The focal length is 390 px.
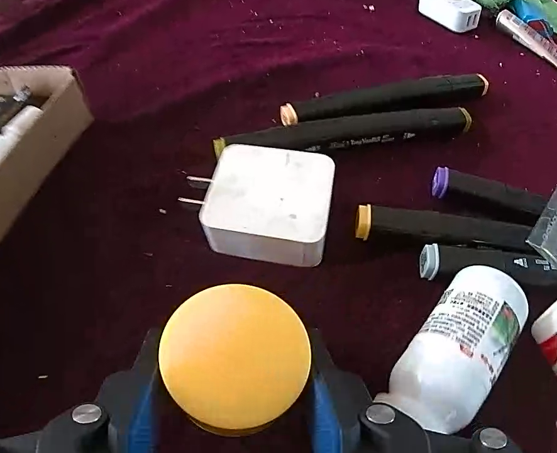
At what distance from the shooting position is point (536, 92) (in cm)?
23.6

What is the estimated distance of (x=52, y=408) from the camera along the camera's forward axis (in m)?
0.12

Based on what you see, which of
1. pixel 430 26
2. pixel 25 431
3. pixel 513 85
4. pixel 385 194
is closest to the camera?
pixel 25 431

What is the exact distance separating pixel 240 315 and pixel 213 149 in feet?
0.40

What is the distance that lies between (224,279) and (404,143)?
0.397 ft

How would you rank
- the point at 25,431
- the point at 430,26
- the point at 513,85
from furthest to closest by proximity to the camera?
the point at 430,26 → the point at 513,85 → the point at 25,431

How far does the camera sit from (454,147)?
0.20 meters

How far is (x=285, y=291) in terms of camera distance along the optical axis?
0.15 meters

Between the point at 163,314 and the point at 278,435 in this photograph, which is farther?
the point at 163,314

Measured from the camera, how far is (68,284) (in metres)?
0.16

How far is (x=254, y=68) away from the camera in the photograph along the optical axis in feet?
0.79

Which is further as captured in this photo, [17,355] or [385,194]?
[385,194]

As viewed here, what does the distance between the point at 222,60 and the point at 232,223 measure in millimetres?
154

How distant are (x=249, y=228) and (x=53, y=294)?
0.10 m

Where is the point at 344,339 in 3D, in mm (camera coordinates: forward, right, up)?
(142, 26, -42)

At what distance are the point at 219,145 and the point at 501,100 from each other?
0.640ft

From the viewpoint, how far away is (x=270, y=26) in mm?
280

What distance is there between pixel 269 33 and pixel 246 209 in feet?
0.61

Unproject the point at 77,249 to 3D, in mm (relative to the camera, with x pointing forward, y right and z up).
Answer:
(167, -95, -10)

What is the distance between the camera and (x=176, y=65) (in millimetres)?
251

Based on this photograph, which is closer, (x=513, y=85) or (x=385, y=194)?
(x=385, y=194)

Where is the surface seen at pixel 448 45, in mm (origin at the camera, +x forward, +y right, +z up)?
(266, 140, 144)

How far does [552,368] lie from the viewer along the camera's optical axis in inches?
4.86
